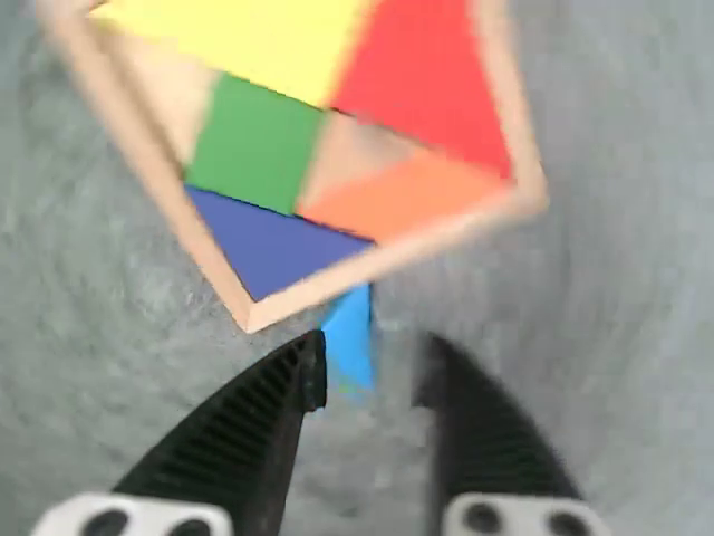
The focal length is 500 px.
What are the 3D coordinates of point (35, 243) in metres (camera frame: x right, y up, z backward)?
(-0.114, 0.008, -0.174)

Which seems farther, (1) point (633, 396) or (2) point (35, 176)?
(1) point (633, 396)

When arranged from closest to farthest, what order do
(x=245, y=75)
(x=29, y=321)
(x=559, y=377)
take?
(x=245, y=75) < (x=29, y=321) < (x=559, y=377)

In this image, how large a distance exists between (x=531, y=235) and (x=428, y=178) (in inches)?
2.01

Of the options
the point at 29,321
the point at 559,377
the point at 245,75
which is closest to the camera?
the point at 245,75

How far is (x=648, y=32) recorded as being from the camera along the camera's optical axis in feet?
0.561

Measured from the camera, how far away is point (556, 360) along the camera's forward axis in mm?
220

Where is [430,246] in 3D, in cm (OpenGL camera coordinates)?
(2.3, 0.8, -18.4)

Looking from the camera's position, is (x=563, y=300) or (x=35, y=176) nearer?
(x=35, y=176)

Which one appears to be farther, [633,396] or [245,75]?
[633,396]

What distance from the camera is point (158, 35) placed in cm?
15.0

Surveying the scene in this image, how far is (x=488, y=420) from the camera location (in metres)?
0.096

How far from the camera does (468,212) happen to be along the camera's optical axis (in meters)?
0.181

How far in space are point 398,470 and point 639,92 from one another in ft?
0.603

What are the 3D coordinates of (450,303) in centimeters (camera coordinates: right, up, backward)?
(3.3, -1.4, -20.3)

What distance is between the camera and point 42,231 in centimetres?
17.3

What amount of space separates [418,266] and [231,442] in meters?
0.118

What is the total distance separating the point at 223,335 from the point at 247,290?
2.5 cm

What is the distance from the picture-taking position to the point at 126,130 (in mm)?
159

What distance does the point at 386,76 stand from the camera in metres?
0.160

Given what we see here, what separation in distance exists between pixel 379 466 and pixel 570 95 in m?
0.173

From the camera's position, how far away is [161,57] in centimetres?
15.4

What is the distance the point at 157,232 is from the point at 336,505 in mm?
149
